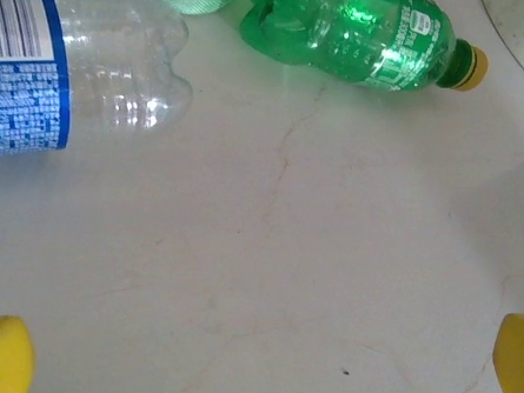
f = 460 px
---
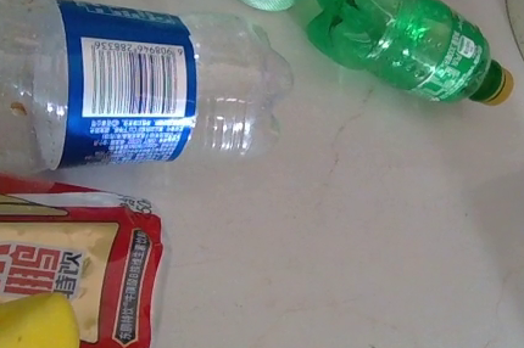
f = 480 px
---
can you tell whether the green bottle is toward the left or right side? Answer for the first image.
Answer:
Right
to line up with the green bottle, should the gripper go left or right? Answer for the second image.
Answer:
Right
